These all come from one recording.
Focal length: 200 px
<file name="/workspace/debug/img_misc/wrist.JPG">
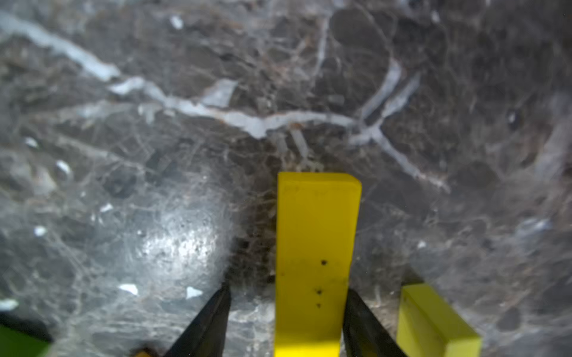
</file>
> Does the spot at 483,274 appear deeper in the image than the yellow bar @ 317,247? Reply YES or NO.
YES
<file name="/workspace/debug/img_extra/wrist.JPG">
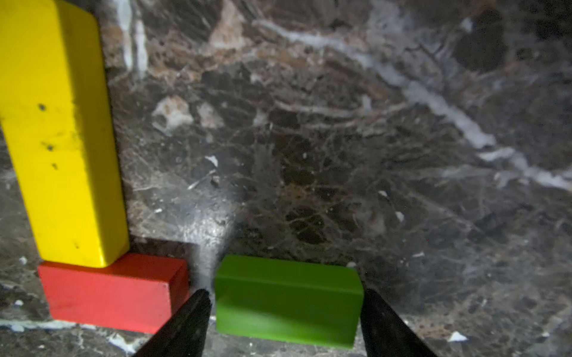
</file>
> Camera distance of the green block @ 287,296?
roughly 8.0 cm
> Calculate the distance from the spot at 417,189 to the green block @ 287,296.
roughly 6.5 cm
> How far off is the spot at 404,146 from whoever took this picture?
roughly 7.6 cm
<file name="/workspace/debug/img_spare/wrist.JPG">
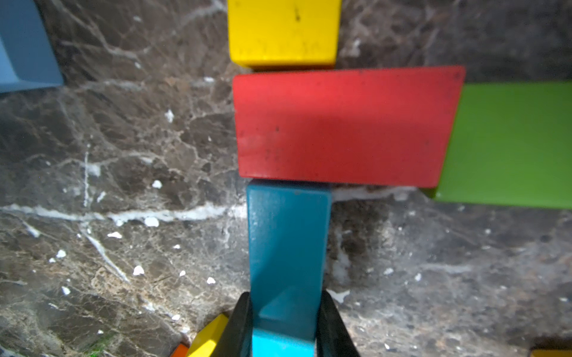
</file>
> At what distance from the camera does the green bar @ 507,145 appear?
roughly 5.1 cm
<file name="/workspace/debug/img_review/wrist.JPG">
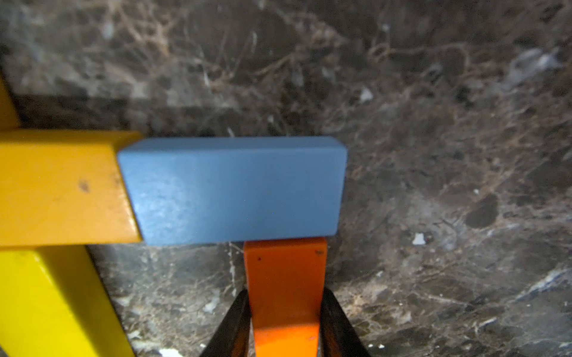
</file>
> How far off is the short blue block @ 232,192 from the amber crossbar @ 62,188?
roughly 4.3 cm
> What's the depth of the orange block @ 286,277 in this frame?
roughly 7.8 cm
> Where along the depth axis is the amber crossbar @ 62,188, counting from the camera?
roughly 5.2 cm
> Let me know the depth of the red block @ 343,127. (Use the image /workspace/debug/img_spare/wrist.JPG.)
roughly 5.4 cm
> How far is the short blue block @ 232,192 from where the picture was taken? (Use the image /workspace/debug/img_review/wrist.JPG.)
roughly 5.8 cm
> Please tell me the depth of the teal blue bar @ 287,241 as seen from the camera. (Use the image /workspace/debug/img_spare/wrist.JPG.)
roughly 6.8 cm
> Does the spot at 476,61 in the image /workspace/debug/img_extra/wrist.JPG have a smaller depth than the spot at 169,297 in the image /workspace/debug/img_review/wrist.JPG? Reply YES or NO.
YES
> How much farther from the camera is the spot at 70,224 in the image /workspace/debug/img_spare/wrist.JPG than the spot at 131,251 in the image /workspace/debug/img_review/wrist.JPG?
3.6 cm
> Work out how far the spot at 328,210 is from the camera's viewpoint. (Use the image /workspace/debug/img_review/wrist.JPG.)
roughly 6.3 cm
